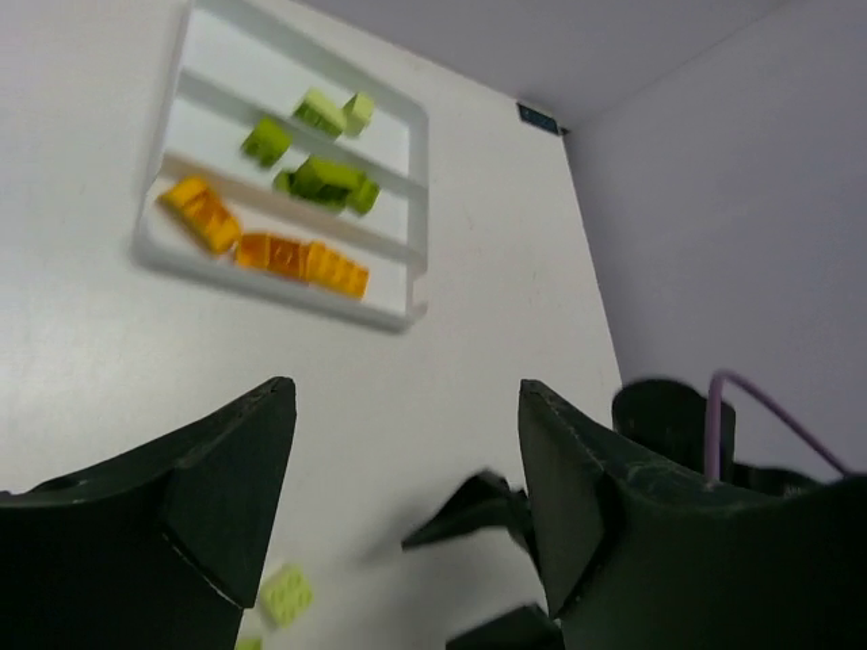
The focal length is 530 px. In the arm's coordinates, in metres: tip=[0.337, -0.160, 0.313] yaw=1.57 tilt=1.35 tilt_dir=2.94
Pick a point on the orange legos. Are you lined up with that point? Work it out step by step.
Orange legos: at (272, 252)
Spot straight below the gripper: (125, 478)
Offset right in the picture: about 0.063 m
Offset up in the picture: about 0.178 m
Picture right, in the arm's axes = (cos(yaw), sin(yaw)) = (cos(1.57), sin(1.57)) = (0.001, 1.000)
Picture up, in the arm's axes = (-sin(yaw), cos(yaw)) = (-1.000, 0.001)
Move = offset right * picture right + offset up * picture up = 0.063 * (0.001, 1.000) + 0.178 * (-1.000, 0.001) = (-0.178, 0.063) m
Target = tip + move = (0.337, -0.160) + (-0.178, 0.063) = (0.159, -0.097) m
Length of the move = sqrt((-0.178)^2 + 0.063^2) = 0.189 m
Lined up (within 0.02 m)? 0.189 >= 0.02, so no
